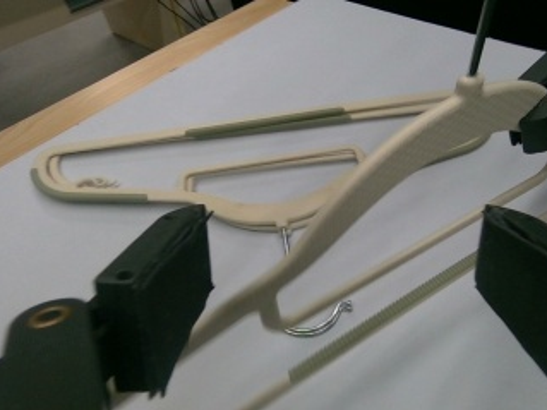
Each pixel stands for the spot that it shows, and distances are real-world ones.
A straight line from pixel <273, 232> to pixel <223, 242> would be 1.5 in long.
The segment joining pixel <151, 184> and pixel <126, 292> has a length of 10.5 in.
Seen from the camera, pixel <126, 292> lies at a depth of 2.8 in.
